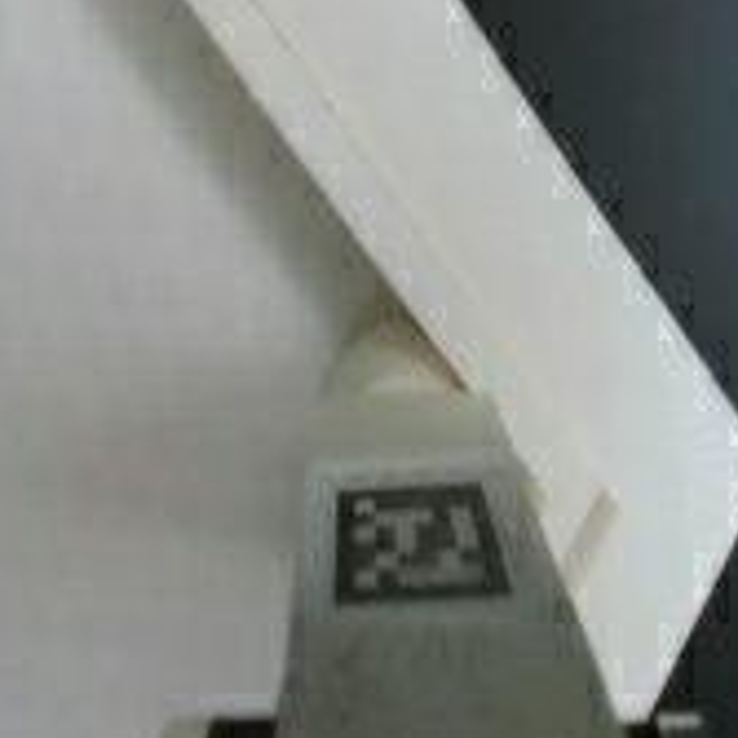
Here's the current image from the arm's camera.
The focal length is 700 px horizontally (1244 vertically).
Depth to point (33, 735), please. About 15.5 cm.
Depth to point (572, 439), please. About 11.9 cm.
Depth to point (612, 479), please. About 12.0 cm.
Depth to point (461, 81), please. About 11.0 cm.
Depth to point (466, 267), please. About 11.4 cm.
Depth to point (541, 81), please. About 13.9 cm.
